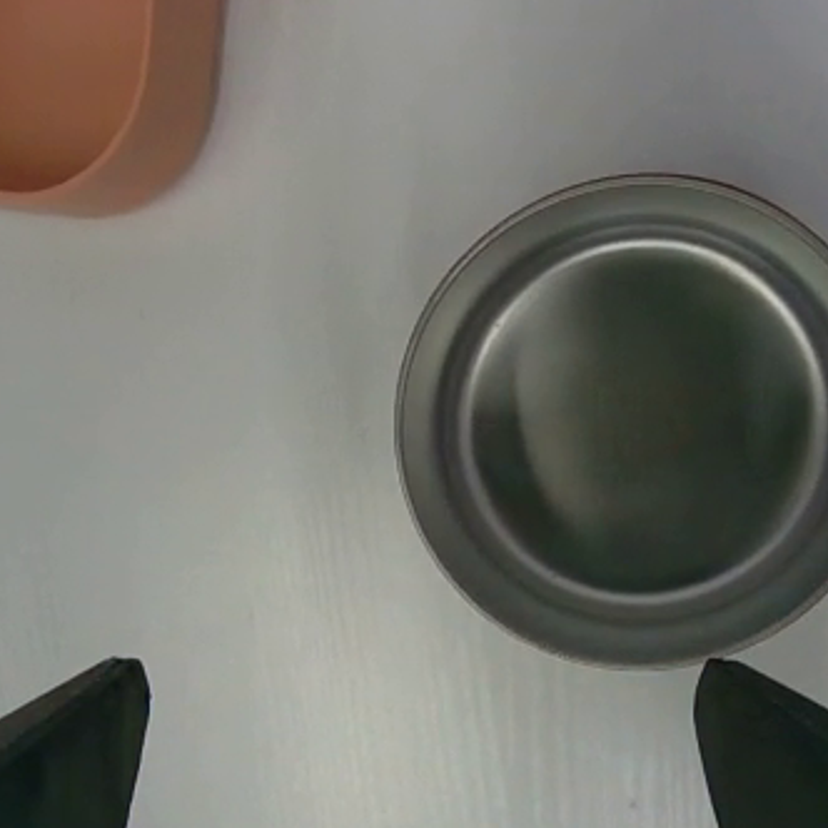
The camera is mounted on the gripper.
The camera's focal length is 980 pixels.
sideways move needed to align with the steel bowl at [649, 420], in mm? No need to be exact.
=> 61 right
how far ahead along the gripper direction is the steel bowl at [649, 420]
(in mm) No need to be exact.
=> 115
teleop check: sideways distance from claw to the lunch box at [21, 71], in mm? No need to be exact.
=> 120 left
